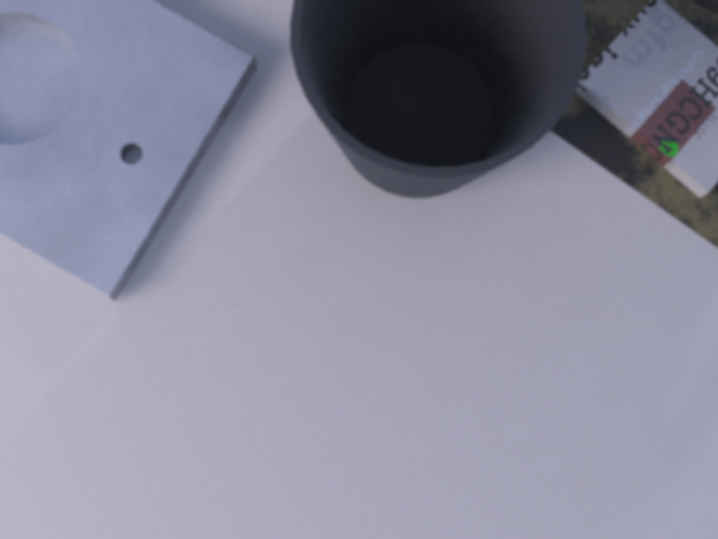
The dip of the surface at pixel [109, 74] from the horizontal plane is 0°.
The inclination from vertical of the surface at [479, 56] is 9°.
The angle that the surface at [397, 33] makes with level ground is 81°.
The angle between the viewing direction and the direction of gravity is 8°.
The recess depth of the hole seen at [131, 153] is 1 cm.
